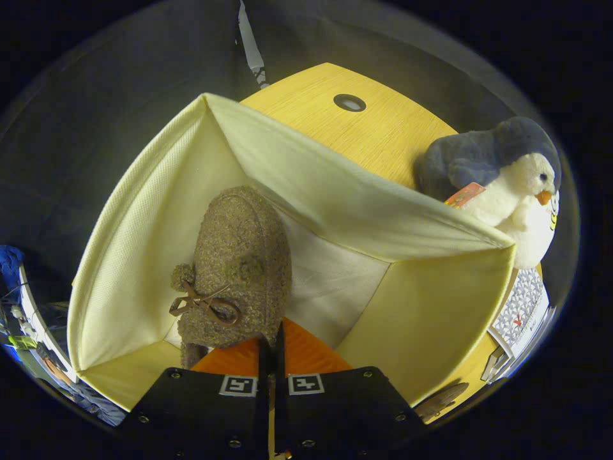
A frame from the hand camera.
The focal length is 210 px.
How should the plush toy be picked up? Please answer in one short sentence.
Grasp it gently around its soft body, and avoid pulling on its tag or beak.

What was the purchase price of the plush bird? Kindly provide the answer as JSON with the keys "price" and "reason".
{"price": null, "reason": "The purchase price of the plush bird cannot be determined from the photo."}

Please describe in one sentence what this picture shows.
A wide-angle view from a gripper shows a brown fuzzy shoe with a lace bow in an open cream fabric box on a wooden table, with a grey and white plush bird beside the box.

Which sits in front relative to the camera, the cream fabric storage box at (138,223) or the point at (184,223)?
The cream fabric storage box at (138,223)

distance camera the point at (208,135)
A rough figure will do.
109 mm

